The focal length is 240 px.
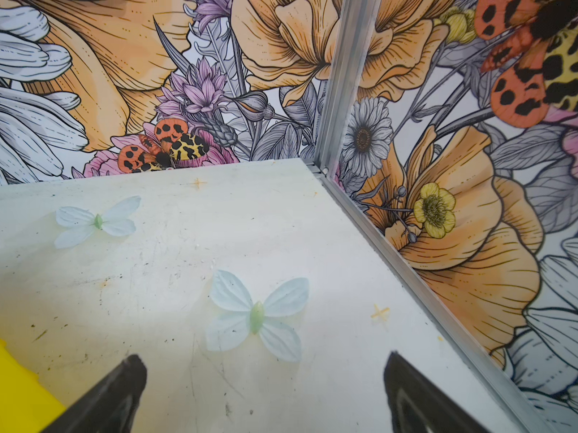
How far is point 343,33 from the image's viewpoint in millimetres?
391

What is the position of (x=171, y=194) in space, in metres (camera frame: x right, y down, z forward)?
(-0.176, -0.030, 0.343)

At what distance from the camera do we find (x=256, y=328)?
8.63 inches

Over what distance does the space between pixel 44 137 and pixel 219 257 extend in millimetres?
318

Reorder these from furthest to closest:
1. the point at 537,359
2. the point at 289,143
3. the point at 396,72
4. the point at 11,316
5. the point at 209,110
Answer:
the point at 289,143 → the point at 209,110 → the point at 396,72 → the point at 537,359 → the point at 11,316

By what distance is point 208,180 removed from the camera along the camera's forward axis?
37.7 cm

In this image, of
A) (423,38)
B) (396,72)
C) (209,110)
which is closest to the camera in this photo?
(423,38)

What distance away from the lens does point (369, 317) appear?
24.7 centimetres

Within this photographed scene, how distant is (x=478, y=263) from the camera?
28.3 centimetres

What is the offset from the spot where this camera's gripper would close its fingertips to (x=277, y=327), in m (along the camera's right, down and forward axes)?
(-0.001, 0.044, 0.132)

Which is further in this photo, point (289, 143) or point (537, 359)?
point (289, 143)

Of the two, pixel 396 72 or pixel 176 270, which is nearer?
pixel 176 270

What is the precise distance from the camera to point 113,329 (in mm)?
197

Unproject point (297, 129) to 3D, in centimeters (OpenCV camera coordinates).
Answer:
(1.2, -15.2, 46.6)

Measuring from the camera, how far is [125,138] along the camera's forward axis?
36.1 centimetres

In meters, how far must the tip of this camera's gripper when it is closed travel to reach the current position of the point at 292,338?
0.137

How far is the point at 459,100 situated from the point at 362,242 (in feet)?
0.577

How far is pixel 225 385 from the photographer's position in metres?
0.182

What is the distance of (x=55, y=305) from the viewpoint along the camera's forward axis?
205 millimetres

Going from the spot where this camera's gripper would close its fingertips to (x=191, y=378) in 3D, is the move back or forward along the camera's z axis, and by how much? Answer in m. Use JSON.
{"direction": "forward", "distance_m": 0.089}

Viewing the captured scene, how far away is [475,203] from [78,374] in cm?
39.8

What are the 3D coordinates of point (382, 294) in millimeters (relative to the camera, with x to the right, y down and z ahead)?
(97, 78, 268)

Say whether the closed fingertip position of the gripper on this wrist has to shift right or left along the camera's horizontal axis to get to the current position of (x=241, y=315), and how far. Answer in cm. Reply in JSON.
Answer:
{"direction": "left", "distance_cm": 3.6}

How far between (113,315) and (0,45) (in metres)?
0.331

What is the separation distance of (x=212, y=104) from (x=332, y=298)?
32.6cm

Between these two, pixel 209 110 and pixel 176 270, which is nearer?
pixel 176 270

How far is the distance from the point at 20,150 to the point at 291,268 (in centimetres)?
42.3
